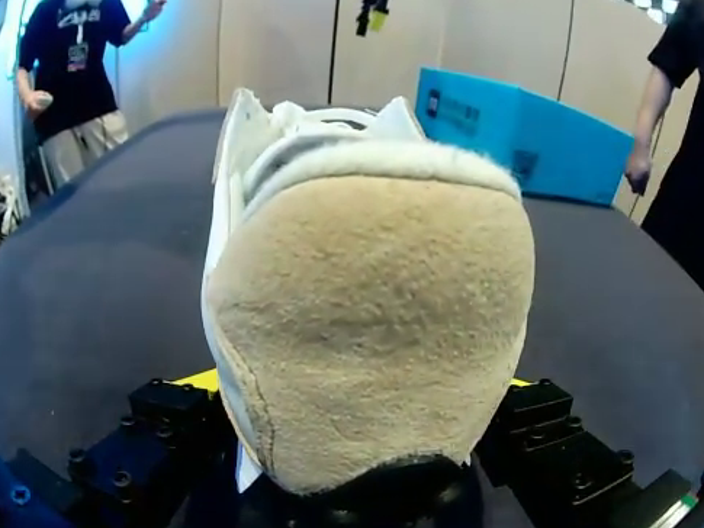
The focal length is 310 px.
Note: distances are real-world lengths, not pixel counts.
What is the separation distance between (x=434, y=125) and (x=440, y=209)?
560mm

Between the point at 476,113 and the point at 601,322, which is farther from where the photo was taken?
the point at 476,113

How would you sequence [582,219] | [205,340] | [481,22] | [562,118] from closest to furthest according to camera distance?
1. [205,340]
2. [562,118]
3. [582,219]
4. [481,22]

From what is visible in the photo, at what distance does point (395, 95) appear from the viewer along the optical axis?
1501 mm

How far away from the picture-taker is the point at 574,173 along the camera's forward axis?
36.1cm

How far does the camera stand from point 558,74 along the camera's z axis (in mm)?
1302

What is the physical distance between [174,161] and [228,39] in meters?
1.59

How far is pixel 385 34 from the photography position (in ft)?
4.16

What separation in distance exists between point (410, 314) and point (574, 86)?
2185 mm

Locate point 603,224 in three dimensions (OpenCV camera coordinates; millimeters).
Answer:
(374, -56, 339)

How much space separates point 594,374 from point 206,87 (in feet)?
6.88

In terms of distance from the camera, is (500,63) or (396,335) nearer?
(396,335)

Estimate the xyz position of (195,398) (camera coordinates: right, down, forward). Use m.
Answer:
(-0.041, 0.036, 0.068)

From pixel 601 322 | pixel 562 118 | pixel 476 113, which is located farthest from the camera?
pixel 476 113

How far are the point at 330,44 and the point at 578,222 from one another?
4.860 ft

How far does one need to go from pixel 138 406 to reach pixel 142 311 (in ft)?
0.41

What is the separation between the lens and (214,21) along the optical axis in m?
1.26

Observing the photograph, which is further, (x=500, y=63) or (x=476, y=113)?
(x=500, y=63)

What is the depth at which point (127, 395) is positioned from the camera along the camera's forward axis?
0.373 feet

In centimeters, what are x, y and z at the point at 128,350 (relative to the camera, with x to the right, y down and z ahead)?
(-12.7, 5.0, 13.5)

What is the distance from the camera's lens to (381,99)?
1500 millimetres

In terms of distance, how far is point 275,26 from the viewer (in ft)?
4.09

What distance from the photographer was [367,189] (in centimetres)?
4.8
